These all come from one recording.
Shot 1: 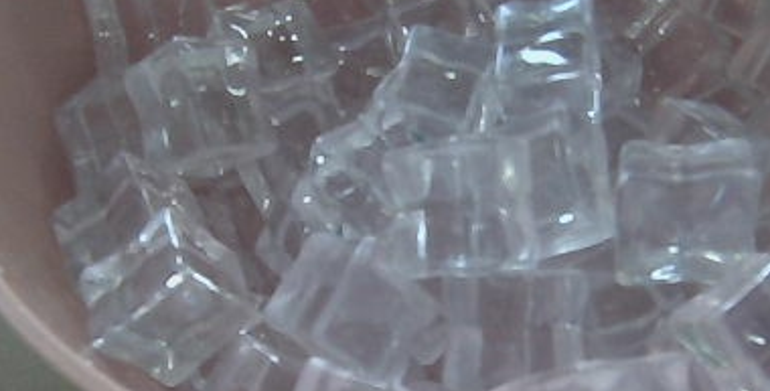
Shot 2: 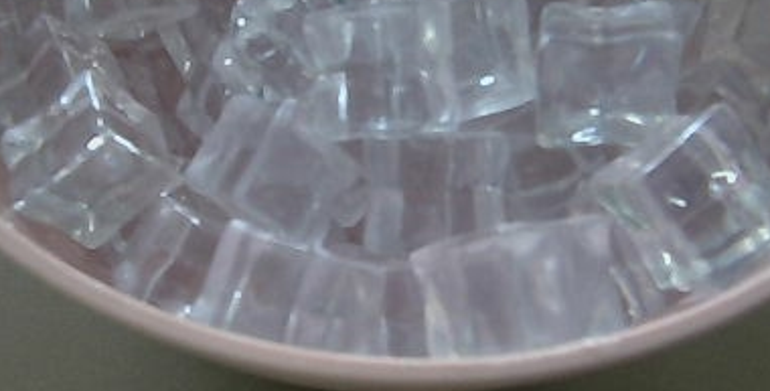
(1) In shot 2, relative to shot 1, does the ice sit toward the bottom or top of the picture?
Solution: top
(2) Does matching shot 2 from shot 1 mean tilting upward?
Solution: no
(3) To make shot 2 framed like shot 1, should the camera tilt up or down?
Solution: up
